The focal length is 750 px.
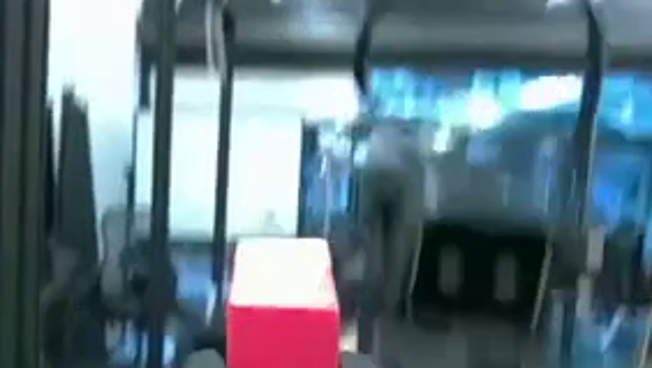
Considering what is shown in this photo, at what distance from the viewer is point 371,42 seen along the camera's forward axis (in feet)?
15.77

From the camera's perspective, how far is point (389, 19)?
15.796 feet

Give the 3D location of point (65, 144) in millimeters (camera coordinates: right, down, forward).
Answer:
(-1492, -229, 4193)

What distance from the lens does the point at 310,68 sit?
4762mm

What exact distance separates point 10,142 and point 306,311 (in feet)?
1.65

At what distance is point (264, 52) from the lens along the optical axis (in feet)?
15.57

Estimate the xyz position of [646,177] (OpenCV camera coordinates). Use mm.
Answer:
(1899, -24, 4838)

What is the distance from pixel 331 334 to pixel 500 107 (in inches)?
191.12

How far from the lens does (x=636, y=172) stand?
4.83 meters

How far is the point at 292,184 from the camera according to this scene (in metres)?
4.64

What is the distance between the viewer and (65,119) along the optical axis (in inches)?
166.83

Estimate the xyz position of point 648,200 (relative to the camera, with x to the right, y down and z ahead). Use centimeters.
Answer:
(192.2, 11.5, 484.4)

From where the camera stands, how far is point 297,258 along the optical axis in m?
0.12

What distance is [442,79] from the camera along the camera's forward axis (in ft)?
15.80
